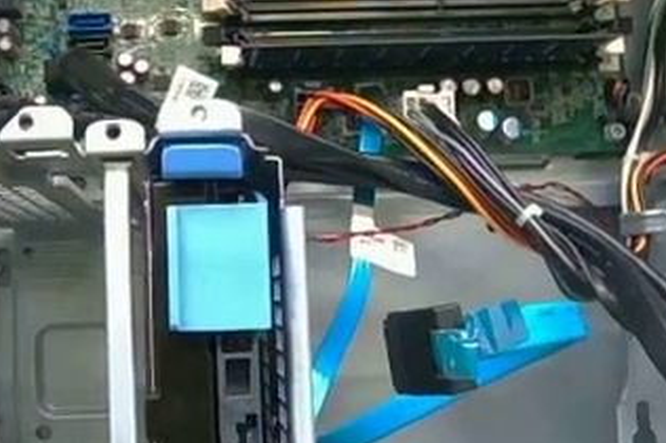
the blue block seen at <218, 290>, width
0.021 m

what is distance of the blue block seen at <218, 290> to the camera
0.173 m

